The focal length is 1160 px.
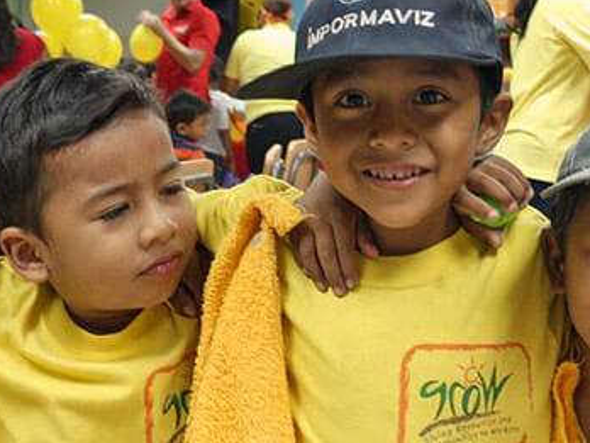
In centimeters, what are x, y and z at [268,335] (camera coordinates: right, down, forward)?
(-3, 12, 118)

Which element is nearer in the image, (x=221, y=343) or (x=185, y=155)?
(x=221, y=343)

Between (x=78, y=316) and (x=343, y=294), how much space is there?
295 millimetres

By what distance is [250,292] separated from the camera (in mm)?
1188

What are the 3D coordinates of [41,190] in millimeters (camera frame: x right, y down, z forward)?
(-263, -31, 1246)

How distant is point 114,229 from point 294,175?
9.60 ft

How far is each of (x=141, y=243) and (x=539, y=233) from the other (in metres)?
0.43

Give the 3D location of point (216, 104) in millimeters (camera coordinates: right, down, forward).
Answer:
(-467, -701, 7074)

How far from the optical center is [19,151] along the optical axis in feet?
4.11

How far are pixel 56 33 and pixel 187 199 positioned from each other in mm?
6011

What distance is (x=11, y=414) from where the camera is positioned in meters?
1.27

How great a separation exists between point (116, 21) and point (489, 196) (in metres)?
11.4

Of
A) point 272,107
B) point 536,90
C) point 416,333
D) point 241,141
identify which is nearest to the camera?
point 416,333

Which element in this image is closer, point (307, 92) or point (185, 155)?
point (307, 92)

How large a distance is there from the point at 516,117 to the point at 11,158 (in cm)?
262

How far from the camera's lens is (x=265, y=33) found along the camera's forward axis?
245 inches

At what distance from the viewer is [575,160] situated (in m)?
1.15

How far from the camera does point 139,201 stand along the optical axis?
4.06 feet

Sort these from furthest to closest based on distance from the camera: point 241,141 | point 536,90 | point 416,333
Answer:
point 241,141 → point 536,90 → point 416,333

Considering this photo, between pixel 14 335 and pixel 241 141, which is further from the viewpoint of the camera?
pixel 241 141

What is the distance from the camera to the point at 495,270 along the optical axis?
47.5 inches

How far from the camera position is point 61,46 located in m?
7.48

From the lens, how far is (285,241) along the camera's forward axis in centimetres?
126
